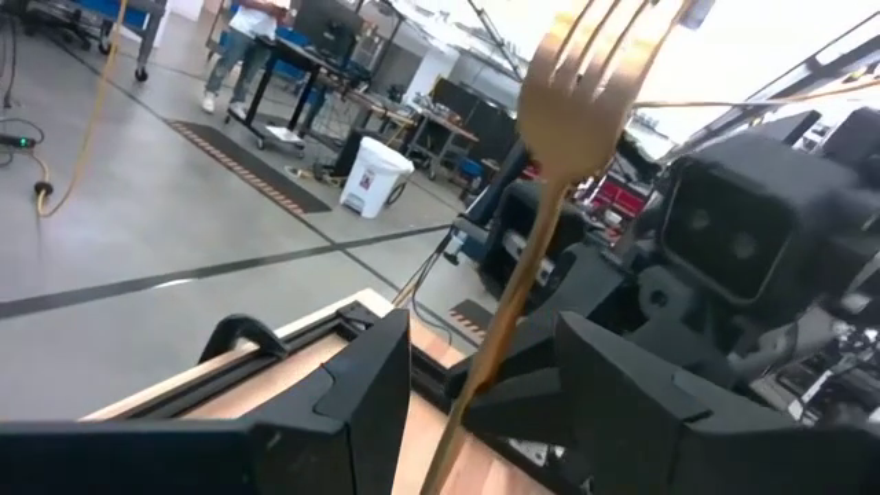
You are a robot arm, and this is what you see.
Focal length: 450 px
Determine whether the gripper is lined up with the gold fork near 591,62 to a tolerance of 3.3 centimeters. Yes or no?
no
